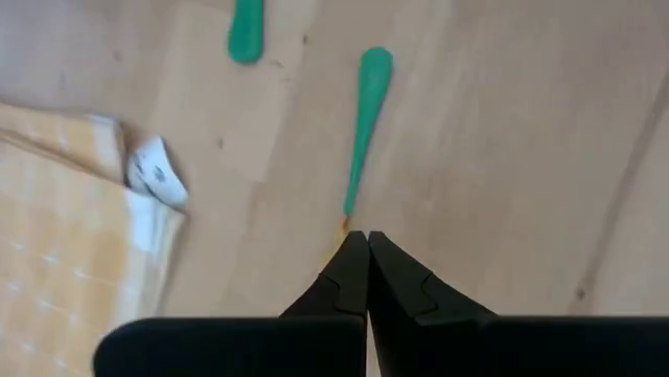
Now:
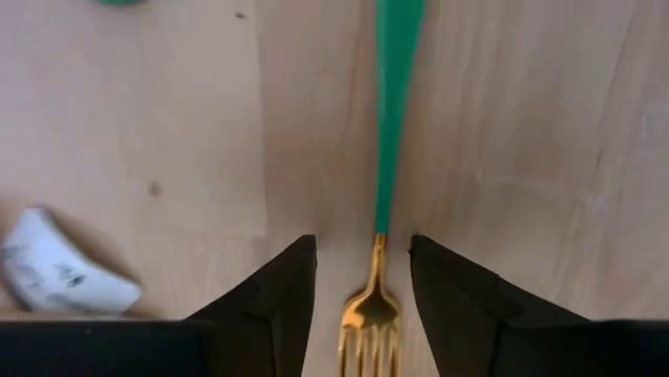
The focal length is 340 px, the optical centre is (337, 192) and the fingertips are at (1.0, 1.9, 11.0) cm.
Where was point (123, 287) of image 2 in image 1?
[180, 190]
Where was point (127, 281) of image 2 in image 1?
[183, 187]
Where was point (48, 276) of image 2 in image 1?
[148, 172]
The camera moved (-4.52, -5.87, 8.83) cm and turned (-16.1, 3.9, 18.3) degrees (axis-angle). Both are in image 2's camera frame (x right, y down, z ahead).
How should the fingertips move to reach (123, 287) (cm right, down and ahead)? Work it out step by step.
Match in image 1: (180, 190)
Lens distortion: small
Corrected for the turn = (180, 190) rotated by (16.1, -3.9, -18.3) degrees = (140, 149)
Parallax in y = 149 - 287 = -138 px
Pixels from centre = 149 - 192 = -43 px
Depth = (focal length * move down - pixels from centre * move ahead) / parallax = (340 * (-5.87) - (-43) * 8.83) / (-138) = (-1995.8 - (-379.69)) / (-138) = -1616.11 / (-138) = 11.7 cm
Right of the camera = (x - centre x) * depth / focal length = (123 - 337) * 11.7 / 340 = -7.4 cm
Down from the camera = (y - centre y) * depth / focal length = (287 - 192) * 11.7 / 340 = 3.3 cm
From the fingertips = (right, down, depth) - fingertips = (-7.4, 3.3, 11.7) - (1.0, 1.9, 11.0) = (-8.4, 1.4, 0.7) cm
Between the fingers? no
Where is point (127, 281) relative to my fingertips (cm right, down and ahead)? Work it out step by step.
Match in image 1: (183, 187)
Lens distortion: small
Corrected for the turn = (183, 187) rotated by (16.1, -3.9, -18.3) degrees = (141, 145)
Parallax in y = 145 - 281 = -136 px
Pixels from centre = 145 - 192 = -47 px
Depth = (focal length * move down - pixels from centre * move ahead) / parallax = (340 * (-5.87) - (-47) * 8.83) / (-136) = (-1995.8 - (-415.01)) / (-136) = -1580.79 / (-136) = 11.6 cm
Right of the camera = (x - centre x) * depth / focal length = (127 - 337) * 11.6 / 340 = -7.2 cm
Down from the camera = (y - centre y) * depth / focal length = (281 - 192) * 11.6 / 340 = 3.0 cm
From the fingertips = (right, down, depth) - fingertips = (-7.2, 3.0, 11.6) - (1.0, 1.9, 11.0) = (-8.2, 1.1, 0.6) cm
Between the fingers? no
